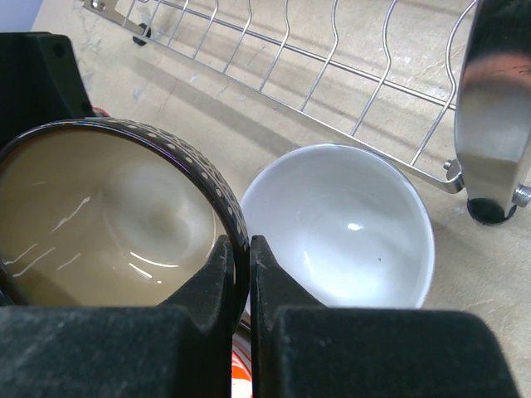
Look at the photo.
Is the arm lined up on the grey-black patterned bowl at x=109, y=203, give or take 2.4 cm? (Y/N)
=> N.
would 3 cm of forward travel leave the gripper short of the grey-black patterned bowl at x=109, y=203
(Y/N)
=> N.
